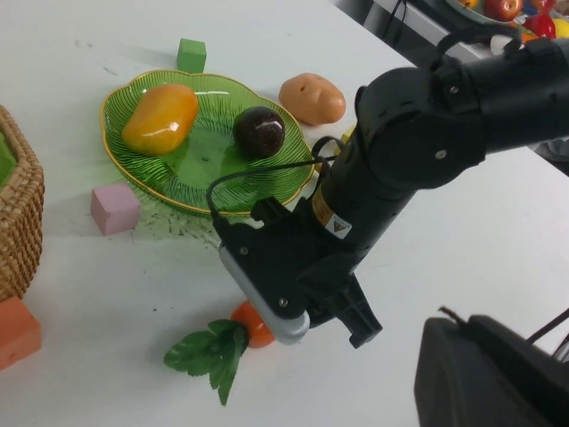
If the goal is to get the green plate @ column 174, row 175 farther from the photo's vertical midline, should I tap its right or left side? right
After releasing the potato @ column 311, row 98, which way in the camera image should the wrist move to get to the mango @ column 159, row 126, left or right? left
Should I tell a person facing the camera to turn to their left from the potato to find the mango? no
Which border of the frame, left or right, lies furthest from the green plate @ column 174, row 175? right
